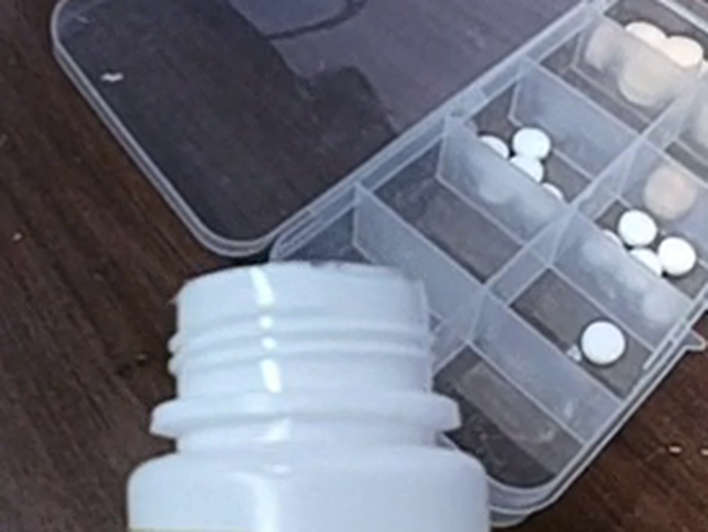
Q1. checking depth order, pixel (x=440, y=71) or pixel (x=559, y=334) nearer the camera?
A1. pixel (x=559, y=334)

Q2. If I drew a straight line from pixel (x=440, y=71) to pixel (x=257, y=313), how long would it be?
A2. 14.5 cm

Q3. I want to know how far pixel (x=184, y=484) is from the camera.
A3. 6.6 cm

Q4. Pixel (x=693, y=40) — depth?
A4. 20.2 cm

